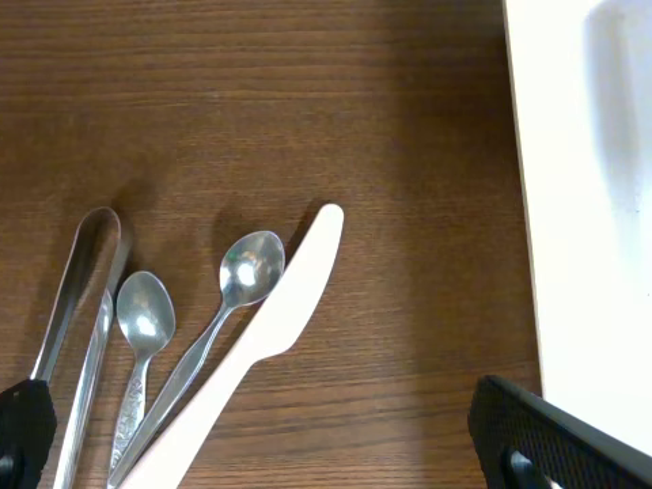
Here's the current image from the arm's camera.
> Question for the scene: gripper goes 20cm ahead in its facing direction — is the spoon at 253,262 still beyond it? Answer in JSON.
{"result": false}
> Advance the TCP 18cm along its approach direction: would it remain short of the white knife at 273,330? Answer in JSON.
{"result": false}
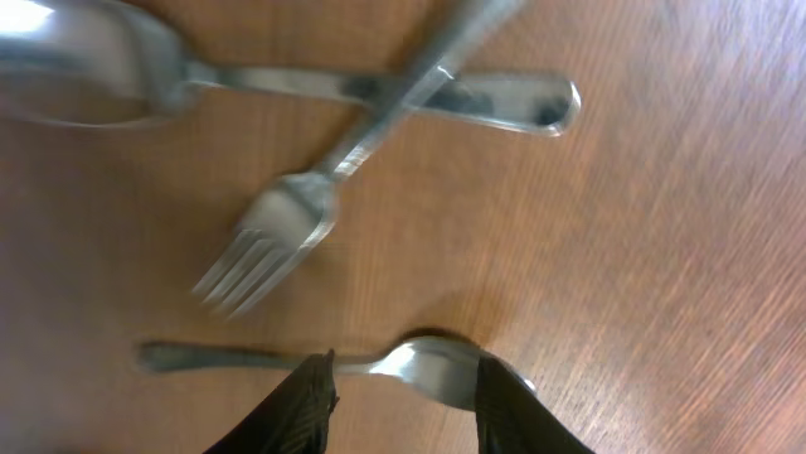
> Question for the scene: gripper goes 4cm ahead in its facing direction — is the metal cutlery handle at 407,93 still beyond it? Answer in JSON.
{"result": true}
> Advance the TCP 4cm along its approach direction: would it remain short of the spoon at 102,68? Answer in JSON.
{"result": true}
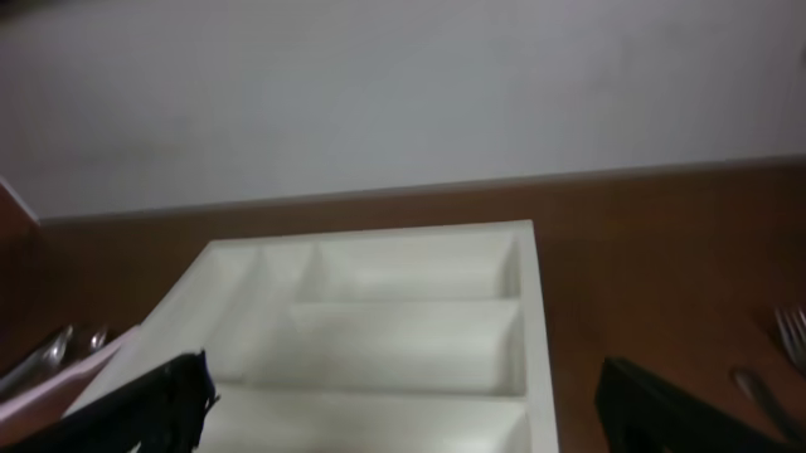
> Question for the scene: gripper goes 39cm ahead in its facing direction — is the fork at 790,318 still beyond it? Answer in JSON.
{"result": false}
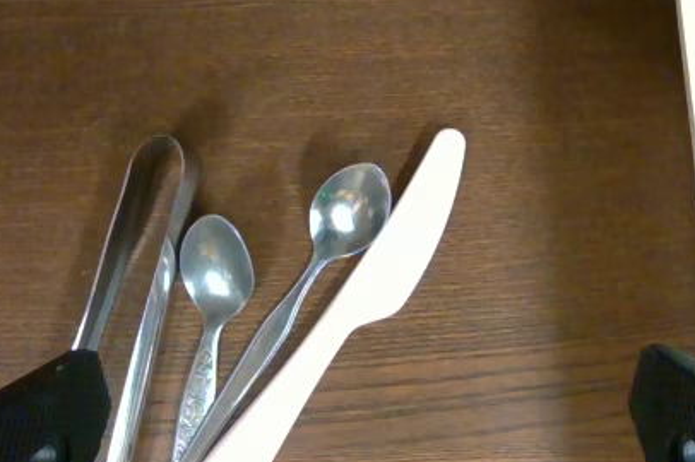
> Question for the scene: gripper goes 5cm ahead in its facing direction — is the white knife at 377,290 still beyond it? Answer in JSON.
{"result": true}
